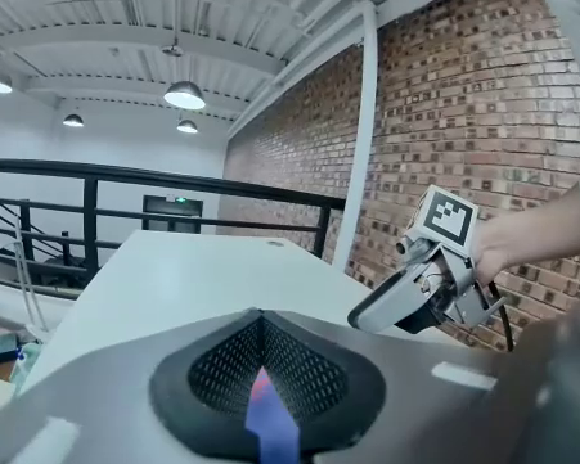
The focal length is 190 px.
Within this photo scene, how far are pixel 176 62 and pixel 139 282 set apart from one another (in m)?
3.908

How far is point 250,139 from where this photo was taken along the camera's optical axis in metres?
3.522

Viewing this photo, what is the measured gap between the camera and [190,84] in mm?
1595

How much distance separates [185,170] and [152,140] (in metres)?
1.230

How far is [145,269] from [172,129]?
5.590 metres

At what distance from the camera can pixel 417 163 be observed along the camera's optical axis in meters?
0.937

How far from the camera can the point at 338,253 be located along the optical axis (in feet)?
3.974

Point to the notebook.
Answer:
(271, 422)

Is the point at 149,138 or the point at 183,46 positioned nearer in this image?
the point at 183,46

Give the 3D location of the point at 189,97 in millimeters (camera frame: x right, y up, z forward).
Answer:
(-1075, 1499, 1675)

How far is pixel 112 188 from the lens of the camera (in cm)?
373.6

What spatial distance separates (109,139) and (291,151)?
5.050 metres

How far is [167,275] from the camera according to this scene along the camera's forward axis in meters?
0.333

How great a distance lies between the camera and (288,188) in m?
2.139

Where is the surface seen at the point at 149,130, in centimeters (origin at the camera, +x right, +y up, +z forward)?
(-364.3, 267.8, 391.2)

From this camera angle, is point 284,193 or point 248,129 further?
point 248,129

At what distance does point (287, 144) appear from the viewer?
7.235 feet

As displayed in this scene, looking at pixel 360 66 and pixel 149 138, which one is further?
pixel 149 138
